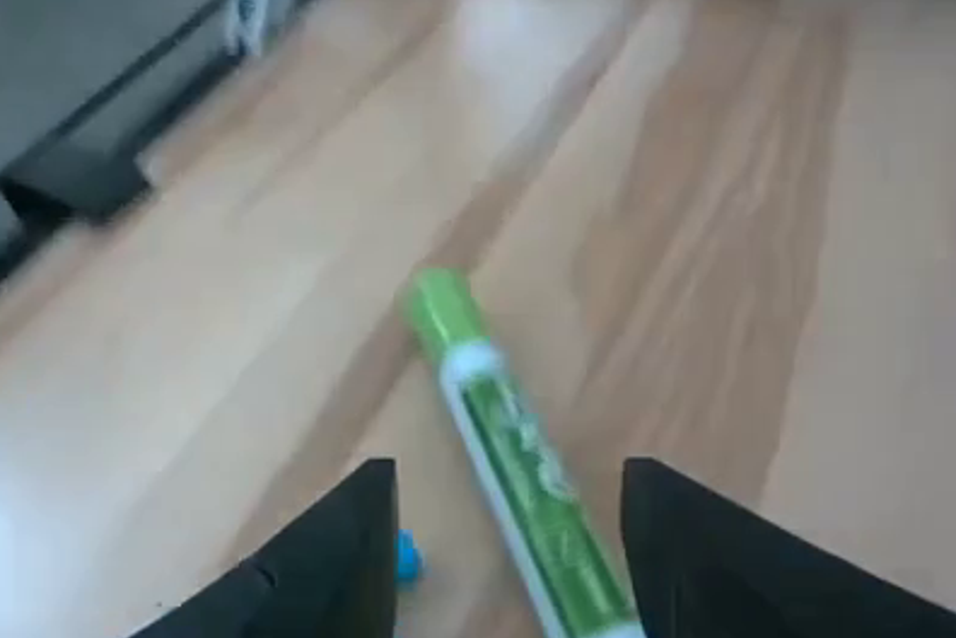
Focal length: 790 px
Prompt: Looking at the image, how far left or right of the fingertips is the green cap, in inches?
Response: 0.4 inches to the left.

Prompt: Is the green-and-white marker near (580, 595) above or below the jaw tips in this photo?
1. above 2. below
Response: 2

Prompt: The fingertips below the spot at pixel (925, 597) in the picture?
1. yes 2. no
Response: 2

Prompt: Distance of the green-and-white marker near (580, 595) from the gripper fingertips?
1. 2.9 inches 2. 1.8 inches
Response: 2

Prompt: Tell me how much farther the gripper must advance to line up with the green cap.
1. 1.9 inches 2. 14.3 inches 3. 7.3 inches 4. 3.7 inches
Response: 4

